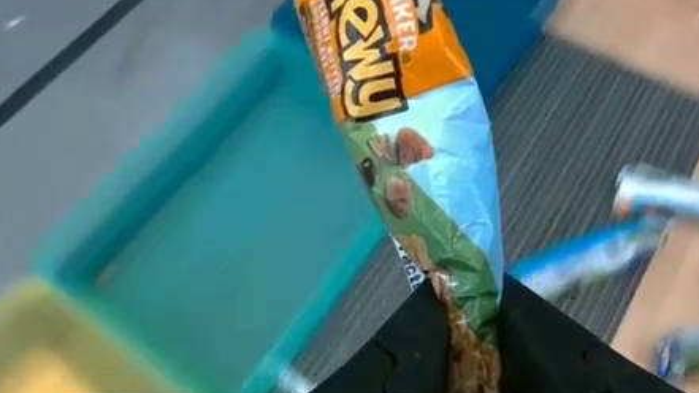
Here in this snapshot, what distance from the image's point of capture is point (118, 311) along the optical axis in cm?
40.9

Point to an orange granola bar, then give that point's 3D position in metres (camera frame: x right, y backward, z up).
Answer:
[393, 94], at (0.008, -0.092, 0.018)

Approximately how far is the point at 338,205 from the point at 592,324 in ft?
0.715

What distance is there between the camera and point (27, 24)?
5.941ft

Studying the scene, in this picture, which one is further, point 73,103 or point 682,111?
point 73,103

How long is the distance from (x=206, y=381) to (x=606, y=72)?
1.426 ft

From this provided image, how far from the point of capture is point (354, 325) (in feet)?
1.261

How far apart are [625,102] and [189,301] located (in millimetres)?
411

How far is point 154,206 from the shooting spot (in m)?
0.440

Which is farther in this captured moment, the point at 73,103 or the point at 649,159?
the point at 73,103

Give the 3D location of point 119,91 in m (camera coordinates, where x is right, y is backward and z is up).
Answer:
(-0.688, -1.625, 0.317)

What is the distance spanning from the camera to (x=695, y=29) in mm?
476

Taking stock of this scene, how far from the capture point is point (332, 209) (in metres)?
0.429

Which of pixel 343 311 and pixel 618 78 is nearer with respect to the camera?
pixel 343 311

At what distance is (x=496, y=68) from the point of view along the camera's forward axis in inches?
18.53

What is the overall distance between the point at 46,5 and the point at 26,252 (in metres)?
0.934

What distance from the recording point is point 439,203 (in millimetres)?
89

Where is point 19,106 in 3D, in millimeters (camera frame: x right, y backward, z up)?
(-986, -1641, 268)
